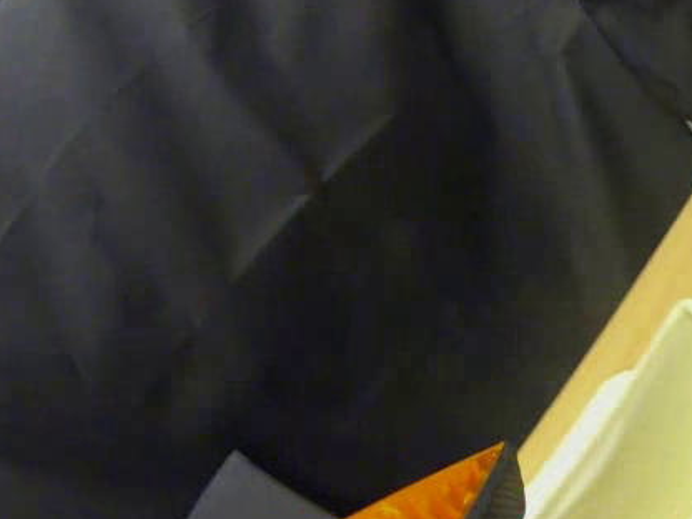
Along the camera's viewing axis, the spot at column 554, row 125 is 35.7 inches out.
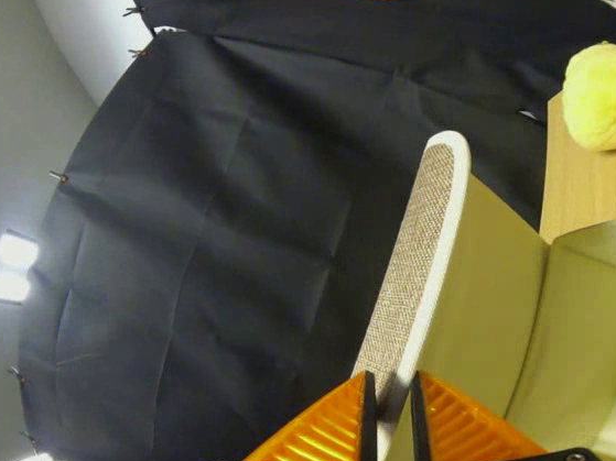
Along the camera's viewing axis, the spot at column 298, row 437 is 3.8 inches out.
